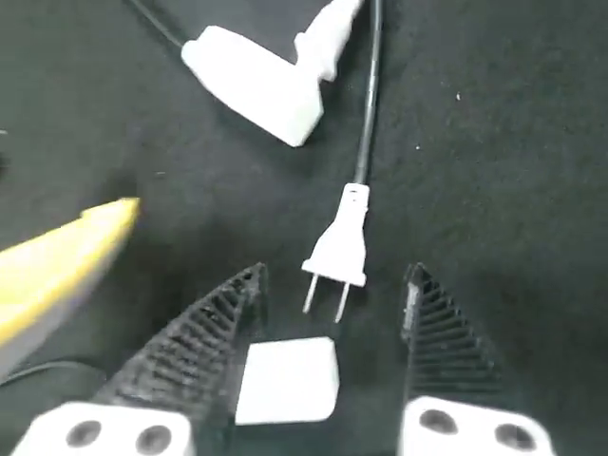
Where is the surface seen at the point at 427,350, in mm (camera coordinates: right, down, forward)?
(28, 28, 95)

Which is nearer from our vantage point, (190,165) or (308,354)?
(308,354)

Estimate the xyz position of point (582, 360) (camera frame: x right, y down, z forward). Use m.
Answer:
(0.105, 0.051, 0.159)

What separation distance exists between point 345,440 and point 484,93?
0.15 metres

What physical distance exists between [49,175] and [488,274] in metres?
0.19

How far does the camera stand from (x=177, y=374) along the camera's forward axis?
0.291 ft

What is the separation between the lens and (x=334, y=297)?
0.575 ft

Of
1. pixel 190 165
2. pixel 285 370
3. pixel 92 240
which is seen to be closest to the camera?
pixel 92 240

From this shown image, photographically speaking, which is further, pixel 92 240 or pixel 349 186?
pixel 349 186

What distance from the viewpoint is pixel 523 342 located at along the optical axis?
0.16m

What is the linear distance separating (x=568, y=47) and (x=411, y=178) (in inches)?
2.98

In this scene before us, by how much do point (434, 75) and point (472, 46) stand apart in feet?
0.06

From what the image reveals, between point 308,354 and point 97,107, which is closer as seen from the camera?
point 308,354

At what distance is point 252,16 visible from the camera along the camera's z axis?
0.604 ft

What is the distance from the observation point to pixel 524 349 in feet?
0.53

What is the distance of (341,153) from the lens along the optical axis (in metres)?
0.18

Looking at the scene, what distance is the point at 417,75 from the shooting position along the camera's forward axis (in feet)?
0.57

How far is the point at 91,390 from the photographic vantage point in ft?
0.63

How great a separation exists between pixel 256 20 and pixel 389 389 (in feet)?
0.53

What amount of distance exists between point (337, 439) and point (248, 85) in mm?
141

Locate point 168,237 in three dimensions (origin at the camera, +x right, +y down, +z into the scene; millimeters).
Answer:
(-56, 7, 188)

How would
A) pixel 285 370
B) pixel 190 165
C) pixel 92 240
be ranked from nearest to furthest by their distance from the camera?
1. pixel 92 240
2. pixel 285 370
3. pixel 190 165

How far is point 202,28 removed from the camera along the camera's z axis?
7.39 inches
